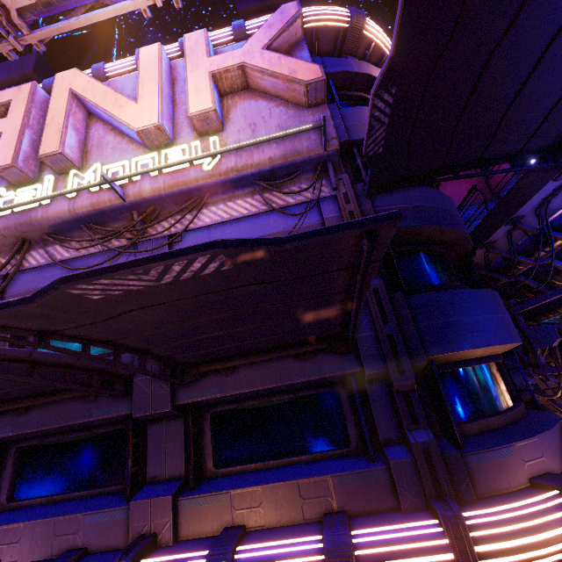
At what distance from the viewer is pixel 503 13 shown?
148 inches

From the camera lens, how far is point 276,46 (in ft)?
24.5

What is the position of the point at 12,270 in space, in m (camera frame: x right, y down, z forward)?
(-7.07, -0.27, 7.41)

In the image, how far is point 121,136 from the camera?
7855mm

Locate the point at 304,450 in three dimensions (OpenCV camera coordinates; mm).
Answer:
(499, 3623, 6023)

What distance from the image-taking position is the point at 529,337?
10.0 m

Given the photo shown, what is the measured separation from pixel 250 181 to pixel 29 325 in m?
5.48

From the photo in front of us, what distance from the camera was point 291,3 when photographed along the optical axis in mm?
7680

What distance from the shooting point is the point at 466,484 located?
472 centimetres

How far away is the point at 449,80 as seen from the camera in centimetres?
448

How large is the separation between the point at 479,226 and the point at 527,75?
5718 millimetres

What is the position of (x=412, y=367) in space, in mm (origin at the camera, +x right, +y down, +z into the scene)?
(2615, 1723, 5598)

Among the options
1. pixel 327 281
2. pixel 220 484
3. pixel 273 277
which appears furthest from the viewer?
pixel 220 484

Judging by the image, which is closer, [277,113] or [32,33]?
[277,113]

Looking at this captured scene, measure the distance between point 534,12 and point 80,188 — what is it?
8743mm

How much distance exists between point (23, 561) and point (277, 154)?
991cm

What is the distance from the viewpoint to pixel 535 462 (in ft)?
16.6

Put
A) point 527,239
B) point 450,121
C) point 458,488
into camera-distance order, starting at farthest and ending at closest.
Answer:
point 527,239, point 450,121, point 458,488

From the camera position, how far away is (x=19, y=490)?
21.9 feet

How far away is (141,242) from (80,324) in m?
4.92

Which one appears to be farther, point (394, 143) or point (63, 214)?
point (63, 214)

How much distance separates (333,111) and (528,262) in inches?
313

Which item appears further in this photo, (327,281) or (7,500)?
(7,500)
